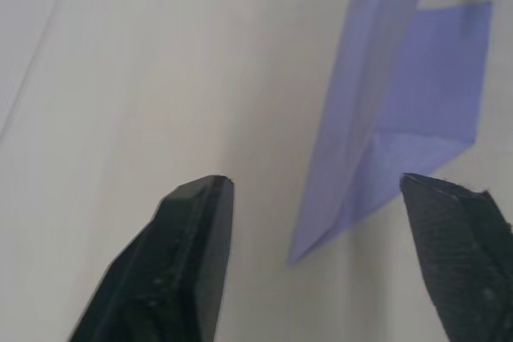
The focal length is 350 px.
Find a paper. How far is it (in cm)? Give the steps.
Pixel: (432, 80)
Opposite edges: (328, 93), (475, 129)
Size in pixels = √((475 − 328)² + (129 − 93)²) = 151 px
True size ≈ 7.1 cm
Depth = focal length × true size / size in pixels = 350 × 7.1 / 151 = 16.5 cm
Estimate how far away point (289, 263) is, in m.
0.154
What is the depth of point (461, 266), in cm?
6.6
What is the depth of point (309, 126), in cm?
17.9
